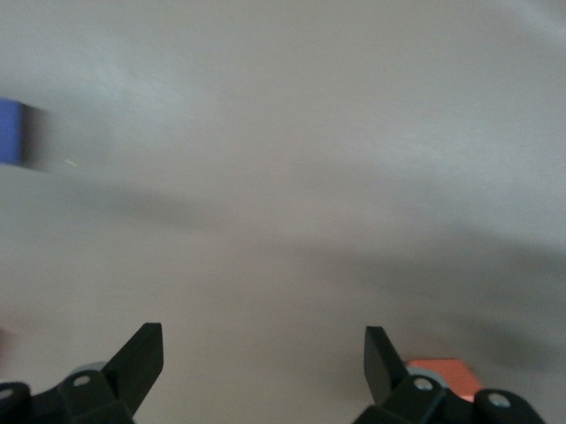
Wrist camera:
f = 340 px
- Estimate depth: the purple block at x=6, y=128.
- approximately 31.7 cm
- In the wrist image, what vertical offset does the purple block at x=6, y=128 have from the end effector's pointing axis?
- up by 13.0 cm
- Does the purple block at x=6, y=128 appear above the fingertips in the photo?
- yes
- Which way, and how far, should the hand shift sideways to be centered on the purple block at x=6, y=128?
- left by 25.0 cm
